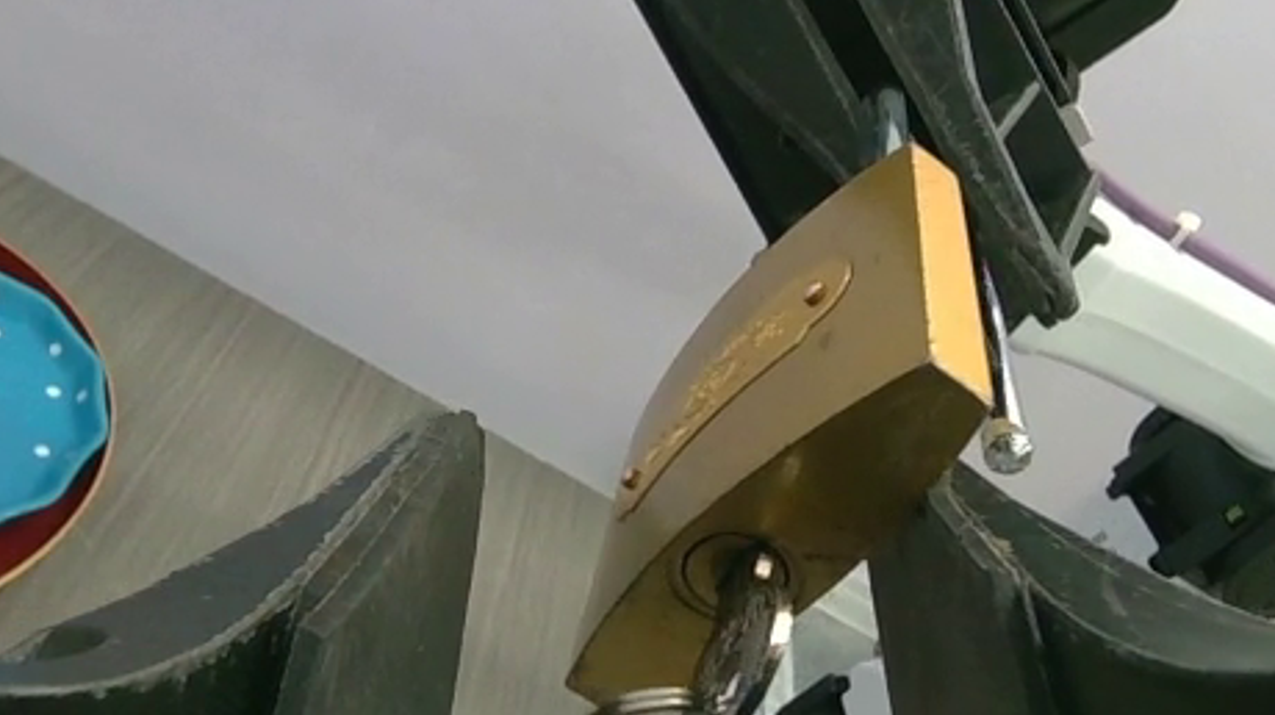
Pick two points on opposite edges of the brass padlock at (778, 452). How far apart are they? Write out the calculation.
Physical size ≈ 7.9 cm
Opposite edges: (583, 694), (965, 222)
Size in the image = √((965 - 583)² + (694 - 222)²) = 607 px
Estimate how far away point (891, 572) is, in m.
0.127
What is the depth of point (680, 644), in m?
0.135
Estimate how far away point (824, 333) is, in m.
0.129
